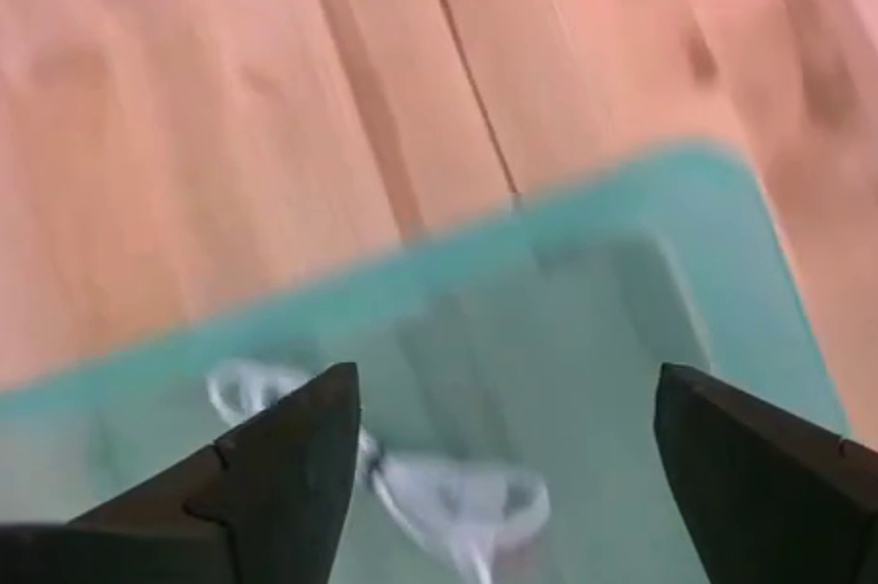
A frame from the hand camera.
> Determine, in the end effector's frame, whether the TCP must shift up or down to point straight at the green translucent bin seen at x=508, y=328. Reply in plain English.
Move down.
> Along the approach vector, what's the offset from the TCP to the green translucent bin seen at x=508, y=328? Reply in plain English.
Approximately 11.7 centimeters.
